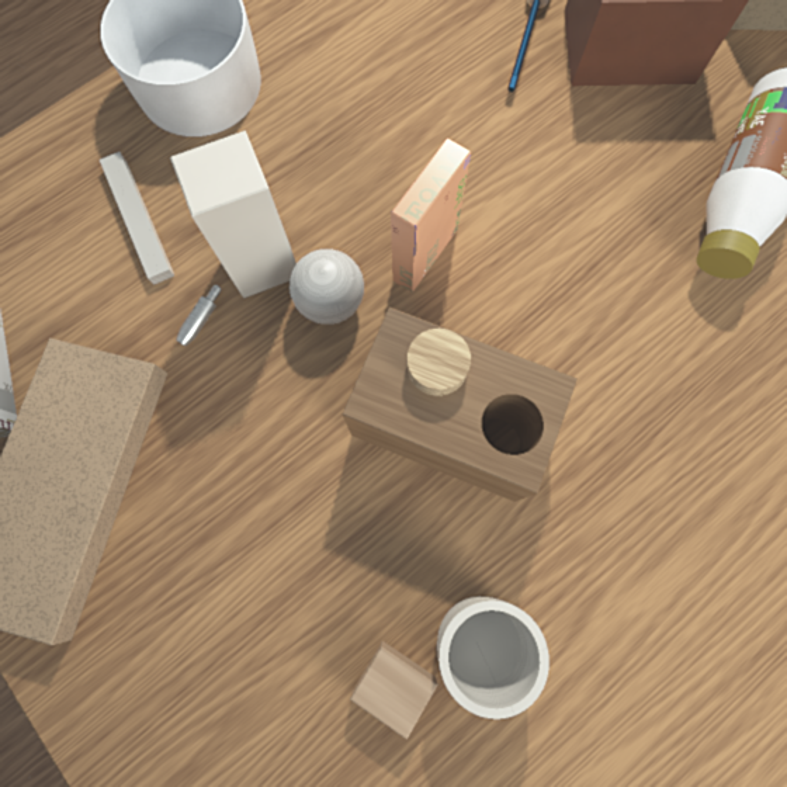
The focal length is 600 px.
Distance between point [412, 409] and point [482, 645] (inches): 5
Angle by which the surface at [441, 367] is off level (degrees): 0
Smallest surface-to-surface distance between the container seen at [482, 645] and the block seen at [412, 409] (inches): 2
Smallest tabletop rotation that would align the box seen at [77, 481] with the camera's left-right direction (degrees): 76
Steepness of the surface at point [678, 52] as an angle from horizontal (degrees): 90
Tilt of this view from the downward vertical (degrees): 14
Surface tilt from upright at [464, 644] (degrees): 90
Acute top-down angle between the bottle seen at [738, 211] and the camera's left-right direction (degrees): 64
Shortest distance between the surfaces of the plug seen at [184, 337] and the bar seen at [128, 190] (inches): 1
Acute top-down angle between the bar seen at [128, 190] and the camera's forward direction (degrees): 23
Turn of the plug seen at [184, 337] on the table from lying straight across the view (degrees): 61
